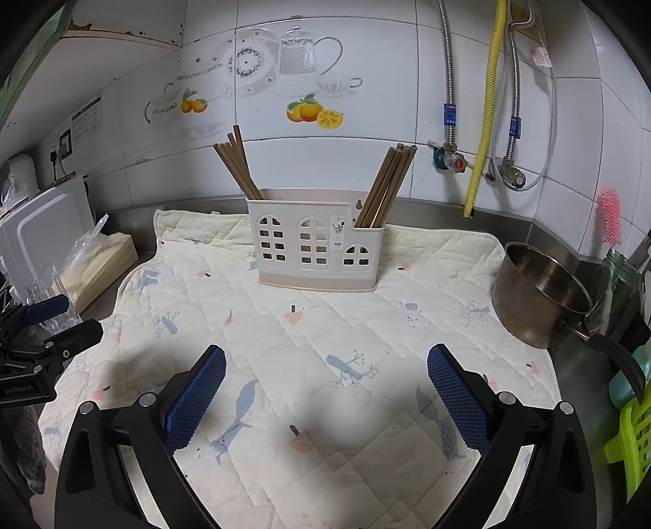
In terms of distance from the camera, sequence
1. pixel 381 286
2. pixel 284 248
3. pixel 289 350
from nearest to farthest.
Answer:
pixel 289 350 → pixel 284 248 → pixel 381 286

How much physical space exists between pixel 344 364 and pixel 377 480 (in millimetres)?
138

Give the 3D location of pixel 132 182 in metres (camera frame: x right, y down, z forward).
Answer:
(-0.474, -0.233, 0.451)

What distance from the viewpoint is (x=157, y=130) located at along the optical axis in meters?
0.382

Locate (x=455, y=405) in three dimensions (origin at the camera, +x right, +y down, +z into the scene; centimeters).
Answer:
(4.8, 4.7, 7.4)

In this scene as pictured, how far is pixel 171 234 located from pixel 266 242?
0.910 ft

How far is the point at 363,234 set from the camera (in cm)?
33.6

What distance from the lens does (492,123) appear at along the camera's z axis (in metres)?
0.308

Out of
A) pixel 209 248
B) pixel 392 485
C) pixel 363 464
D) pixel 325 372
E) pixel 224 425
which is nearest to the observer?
pixel 392 485

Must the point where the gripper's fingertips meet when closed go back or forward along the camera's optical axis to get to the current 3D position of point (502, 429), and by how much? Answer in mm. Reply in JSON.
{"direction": "back", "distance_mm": 82}

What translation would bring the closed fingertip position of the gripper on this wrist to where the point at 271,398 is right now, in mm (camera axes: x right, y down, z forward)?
(-56, 89, 105)

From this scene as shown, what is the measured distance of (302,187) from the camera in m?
0.453

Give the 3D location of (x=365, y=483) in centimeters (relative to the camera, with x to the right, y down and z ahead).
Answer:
(3.5, 17.6, 15.8)

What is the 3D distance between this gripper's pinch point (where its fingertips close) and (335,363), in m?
0.158

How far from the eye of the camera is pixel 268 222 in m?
0.340

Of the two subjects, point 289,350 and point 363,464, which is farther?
point 289,350

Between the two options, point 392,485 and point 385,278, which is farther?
point 385,278

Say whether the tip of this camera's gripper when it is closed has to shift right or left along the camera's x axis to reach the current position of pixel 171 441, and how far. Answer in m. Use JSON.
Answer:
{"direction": "left", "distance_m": 0.046}

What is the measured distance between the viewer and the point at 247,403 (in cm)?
22.6

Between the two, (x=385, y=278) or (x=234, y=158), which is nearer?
(x=234, y=158)

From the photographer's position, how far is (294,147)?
41.1 centimetres

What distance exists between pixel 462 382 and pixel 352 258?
0.293 m

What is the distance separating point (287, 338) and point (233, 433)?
138 millimetres

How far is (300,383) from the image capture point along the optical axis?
0.824ft

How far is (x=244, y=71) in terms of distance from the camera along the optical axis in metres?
0.325

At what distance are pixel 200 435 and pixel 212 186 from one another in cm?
45.0

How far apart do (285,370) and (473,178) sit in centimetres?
45.8
